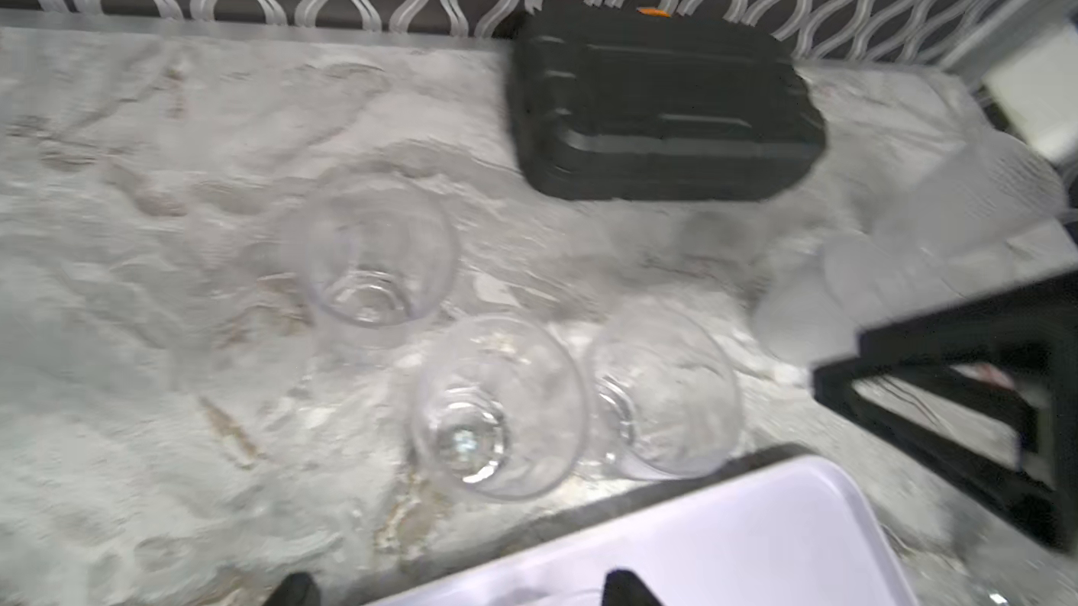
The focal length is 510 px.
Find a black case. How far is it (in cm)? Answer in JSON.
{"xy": [656, 114], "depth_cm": 37.1}
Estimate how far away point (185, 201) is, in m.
0.337
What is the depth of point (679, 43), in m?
0.407
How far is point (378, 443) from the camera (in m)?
0.303
